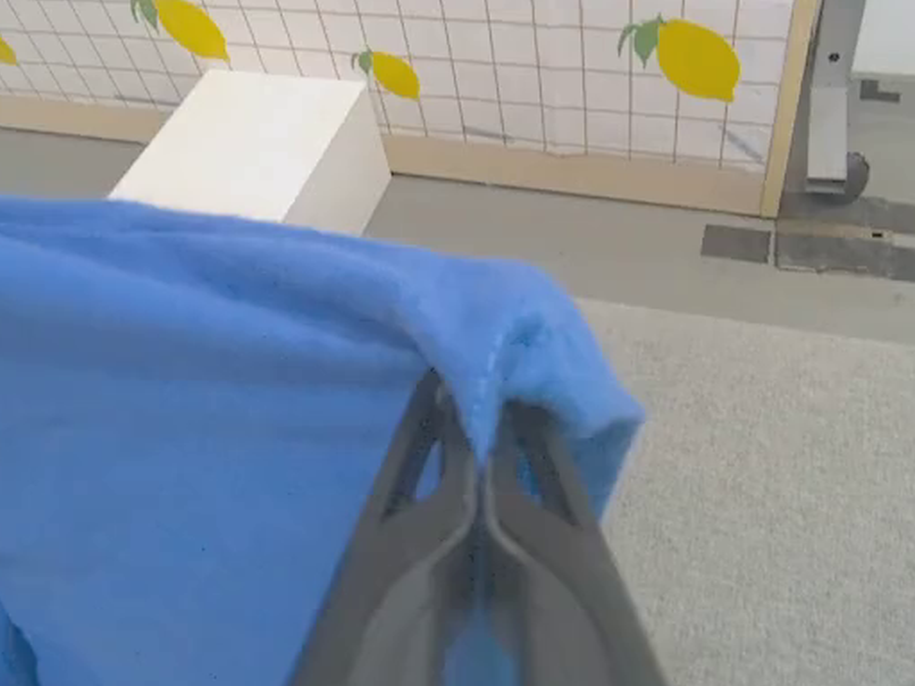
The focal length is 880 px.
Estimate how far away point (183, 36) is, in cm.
108.2
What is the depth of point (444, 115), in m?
1.042
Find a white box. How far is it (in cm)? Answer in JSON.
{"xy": [260, 150], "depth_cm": 99.2}
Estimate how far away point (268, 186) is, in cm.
94.6
